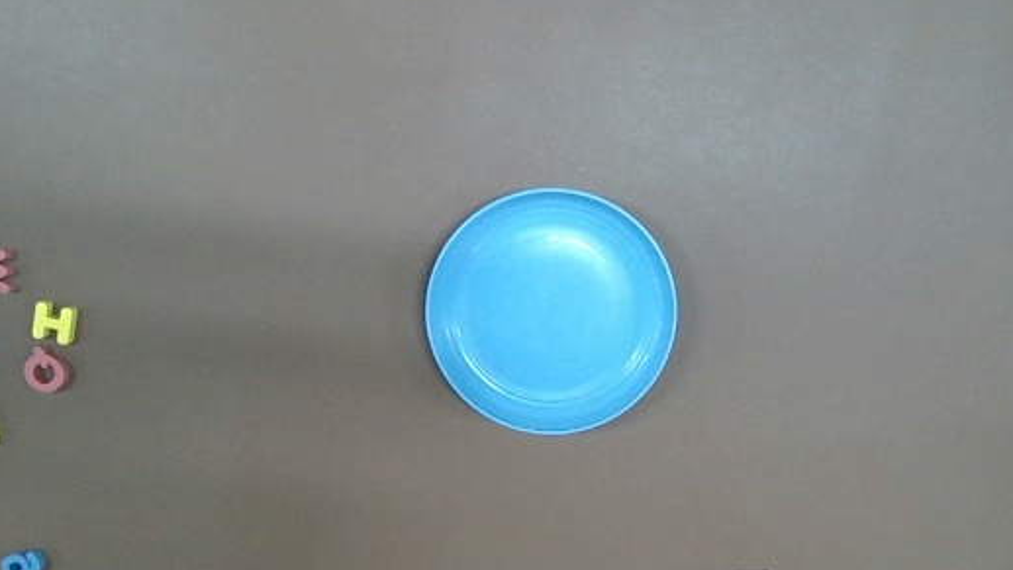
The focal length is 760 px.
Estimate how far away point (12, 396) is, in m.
0.63
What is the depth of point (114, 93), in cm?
58.6
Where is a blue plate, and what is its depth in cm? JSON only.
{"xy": [551, 290], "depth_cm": 61.3}
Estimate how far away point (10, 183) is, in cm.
59.9
